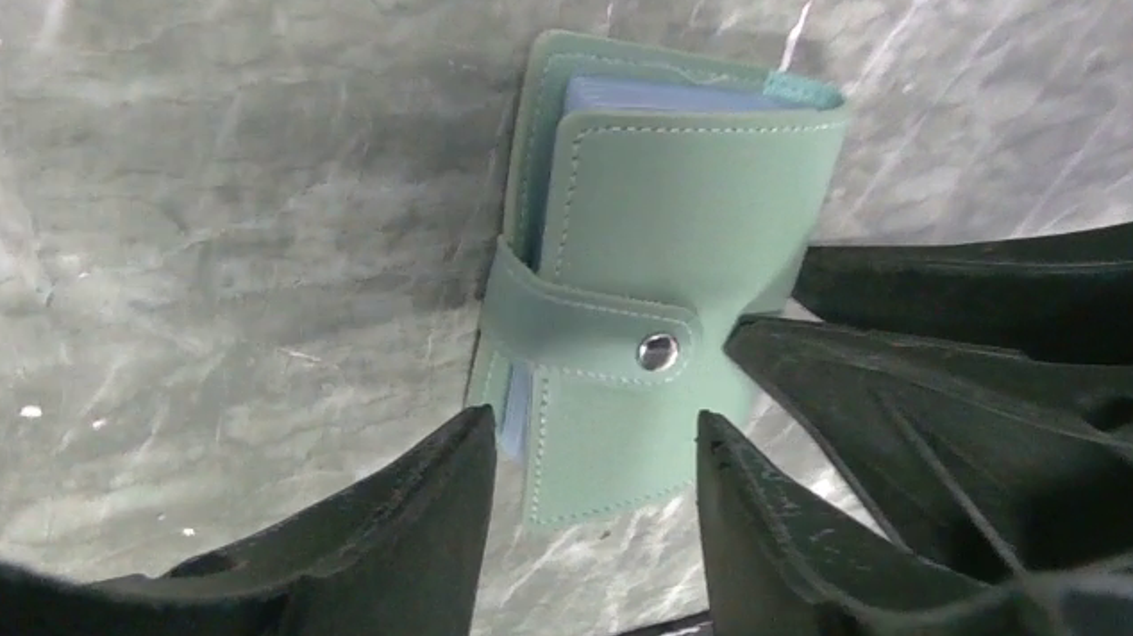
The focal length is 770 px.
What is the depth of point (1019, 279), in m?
0.17
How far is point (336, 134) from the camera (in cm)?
14.3
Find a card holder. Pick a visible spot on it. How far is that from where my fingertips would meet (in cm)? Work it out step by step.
Where the fingertips would meet: at (593, 424), depth ≈ 14.9 cm
Card holder: at (662, 199), depth ≈ 15.3 cm
Ahead = object depth - fingertip depth = 15.3 - 14.9 = 0.4 cm
Right of the fingertips ≈ 1.3 cm
Down from the fingertips ≈ -4.4 cm
Total distance = √(ahead² + right² + down²) = √(0.4² + 1.3² + (-4.4)²) = 4.6 cm
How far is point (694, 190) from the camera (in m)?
0.16
